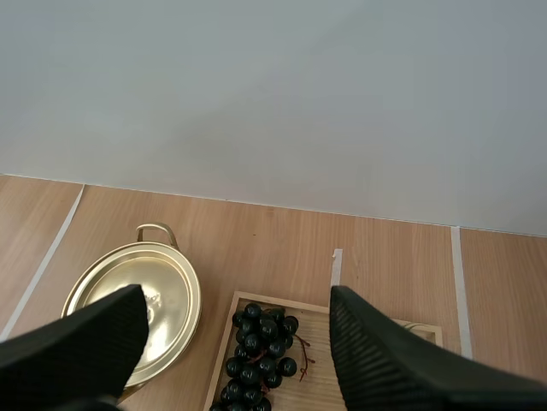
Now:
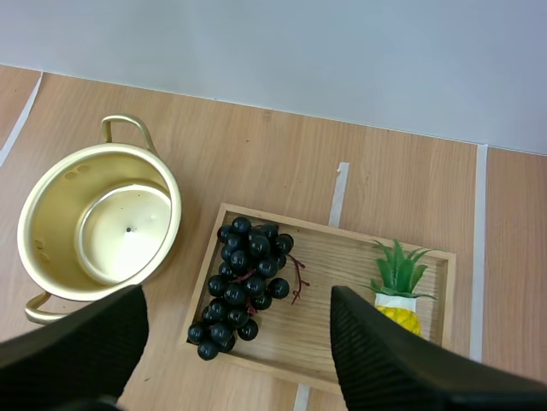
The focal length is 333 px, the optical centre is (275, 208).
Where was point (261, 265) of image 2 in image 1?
[271, 346]
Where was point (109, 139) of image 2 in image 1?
[141, 242]
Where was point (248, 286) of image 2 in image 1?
[260, 366]
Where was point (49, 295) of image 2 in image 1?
hidden
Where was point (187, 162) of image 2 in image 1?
[204, 255]
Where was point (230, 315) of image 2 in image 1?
[246, 394]
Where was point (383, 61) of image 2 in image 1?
[359, 171]
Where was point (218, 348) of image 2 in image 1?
out of view
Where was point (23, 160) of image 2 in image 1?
[65, 260]
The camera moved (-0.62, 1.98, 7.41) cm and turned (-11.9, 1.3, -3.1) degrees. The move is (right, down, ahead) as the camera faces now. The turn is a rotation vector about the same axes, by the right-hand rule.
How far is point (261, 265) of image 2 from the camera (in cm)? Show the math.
In image 1: (271, 346)
Lens distortion: small
With the camera's turn undone = (271, 346) rotated by (11.9, -1.3, 3.1) degrees = (259, 270)
Shift in y = 270 - 265 = 5 px, too small to triangulate
Depth: about 31.6 cm
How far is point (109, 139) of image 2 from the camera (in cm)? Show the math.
In image 1: (141, 242)
Lens distortion: small
With the camera's turn undone = (141, 242) rotated by (11.9, -1.3, 3.1) degrees = (132, 165)
Shift in y = 165 - 139 = 26 px
Pixels from centre = 165 - 208 = -43 px
Depth = (focal length * move down - pixels from centre * move ahead) / shift = (333 * 1.98 - (-43) * 7.41) / 26 = (659.34 - (-318.63)) / 26 = 977.97 / 26 = 37.6 cm
